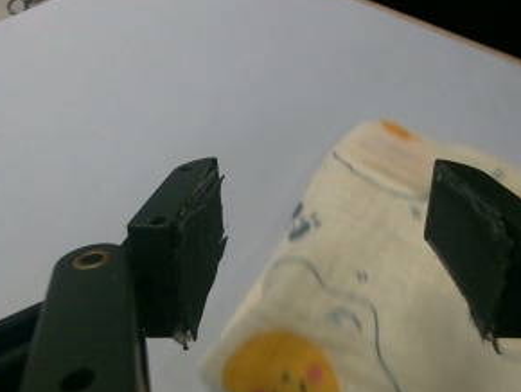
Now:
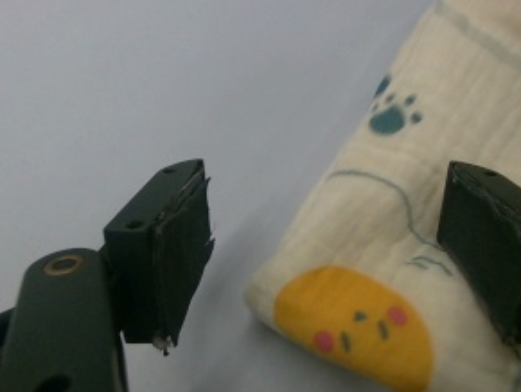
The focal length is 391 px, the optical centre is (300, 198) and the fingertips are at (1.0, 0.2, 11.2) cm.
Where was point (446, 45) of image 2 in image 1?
[339, 179]
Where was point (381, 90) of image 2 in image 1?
[296, 214]
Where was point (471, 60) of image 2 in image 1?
[357, 188]
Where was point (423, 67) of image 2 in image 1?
[324, 193]
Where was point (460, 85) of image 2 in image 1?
[350, 203]
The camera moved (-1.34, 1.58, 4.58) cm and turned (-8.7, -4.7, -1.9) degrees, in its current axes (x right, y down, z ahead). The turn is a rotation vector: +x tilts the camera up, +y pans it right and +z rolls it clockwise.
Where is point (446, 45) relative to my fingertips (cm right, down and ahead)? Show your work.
In image 1: (339, 179)
Lens distortion: small
Without the rotation = (339, 179) rotated by (8.7, 4.7, 1.9) degrees = (374, 120)
Disparity in y = 120 - 45 = 75 px
Pixels from centre = 120 - 198 = -78 px
Depth = (focal length * move down - pixels from centre * move ahead) / disparity = (391 * 1.58 - (-78) * 4.58) / 75 = (617.78 - (-357.24)) / 75 = 975.02 / 75 = 13.0 cm
Right of the camera = (x - centre x) * depth / focal length = (446 - 300) * 13.0 / 391 = 4.9 cm
Down from the camera = (y - centre y) * depth / focal length = (45 - 198) * 13.0 / 391 = -5.1 cm
Offset = (right, down, depth) - fingertips = (4.9, -5.1, 13.0) - (1.0, 0.2, 11.2) = (3.9, -5.3, 1.8) cm
Would closing now pinch that exact spot? no
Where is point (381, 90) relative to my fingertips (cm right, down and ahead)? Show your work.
In image 1: (296, 214)
Lens distortion: small
Without the rotation = (296, 214) rotated by (8.7, 4.7, 1.9) degrees = (329, 155)
Disparity in y = 155 - 90 = 65 px
Pixels from centre = 155 - 198 = -43 px
Depth = (focal length * move down - pixels from centre * move ahead) / disparity = (391 * 1.58 - (-43) * 4.58) / 65 = (617.78 - (-196.94)) / 65 = 814.72 / 65 = 12.5 cm
Right of the camera = (x - centre x) * depth / focal length = (381 - 300) * 12.5 / 391 = 2.6 cm
Down from the camera = (y - centre y) * depth / focal length = (90 - 198) * 12.5 / 391 = -3.5 cm
Offset = (right, down, depth) - fingertips = (2.6, -3.5, 12.5) - (1.0, 0.2, 11.2) = (1.6, -3.7, 1.3) cm
Would closing now pinch that exact spot? no
